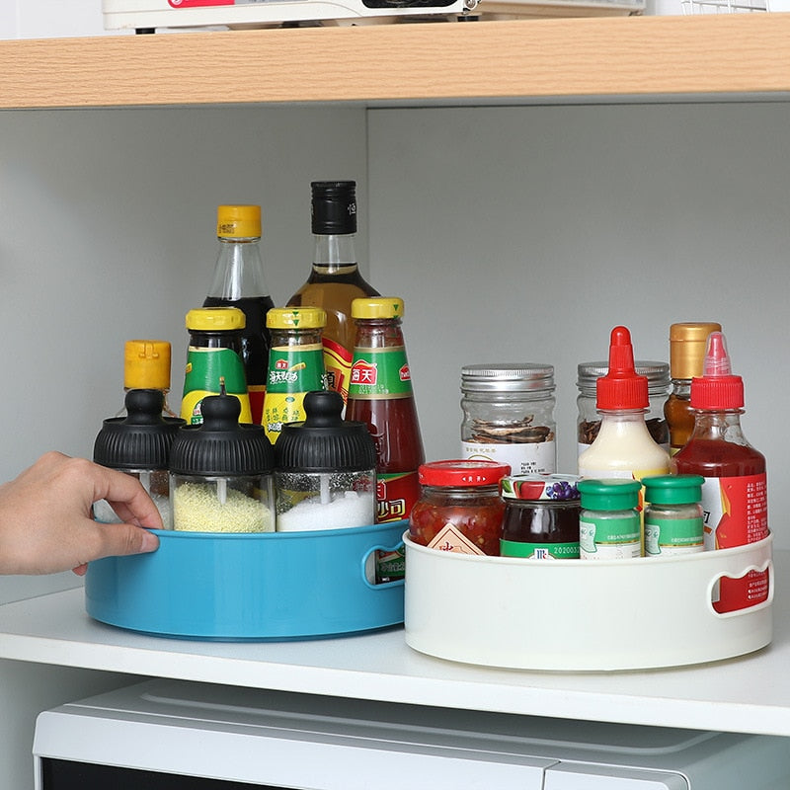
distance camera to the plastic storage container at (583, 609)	152 cm
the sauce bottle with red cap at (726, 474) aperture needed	6 cm
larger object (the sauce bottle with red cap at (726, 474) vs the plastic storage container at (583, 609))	the plastic storage container
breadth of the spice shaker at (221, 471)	8 cm
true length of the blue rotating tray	24 cm
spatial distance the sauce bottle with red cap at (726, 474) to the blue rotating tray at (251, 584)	36 cm
